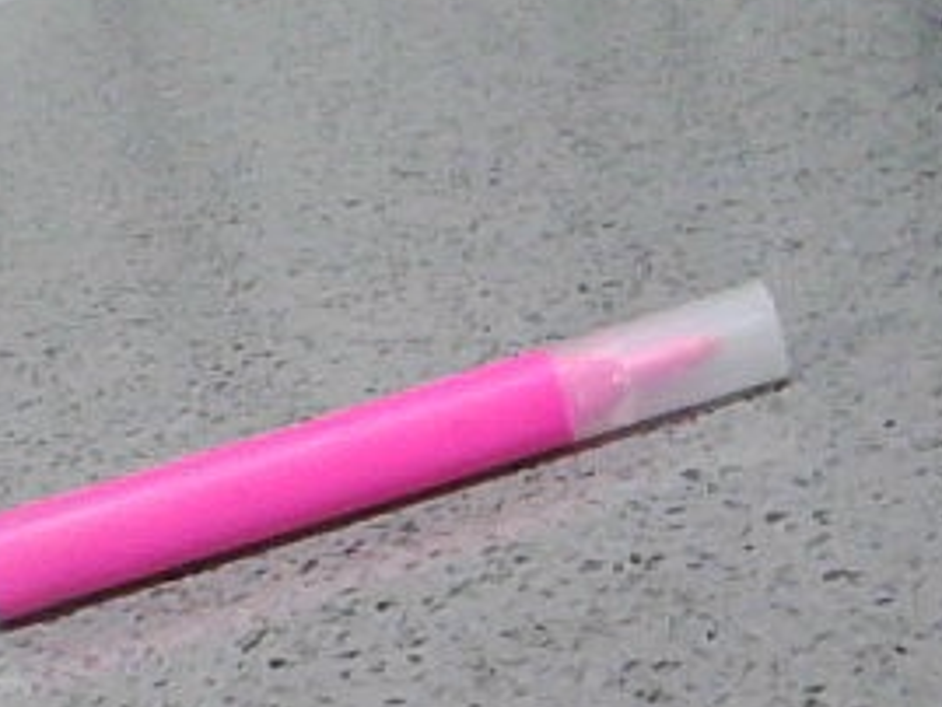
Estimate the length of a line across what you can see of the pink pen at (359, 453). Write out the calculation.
Actual span: about 1.6 cm
Edges: (346, 410), (375, 507)
Span in pixels = sqrt((375 - 346)^2 + (507 - 410)^2) = 101 px
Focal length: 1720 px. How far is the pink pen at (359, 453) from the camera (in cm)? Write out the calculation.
Distance from the camera = focal length * actual span / span in pixels = 1720 * 1.6 / 101 = 27.2 cm
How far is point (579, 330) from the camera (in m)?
0.299
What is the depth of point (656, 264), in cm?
31.2
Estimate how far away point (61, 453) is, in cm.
30.8
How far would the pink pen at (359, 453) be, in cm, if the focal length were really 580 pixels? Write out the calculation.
Distance from the camera = focal length * actual span / span in pixels = 580 * 1.6 / 101 = 9.2 cm
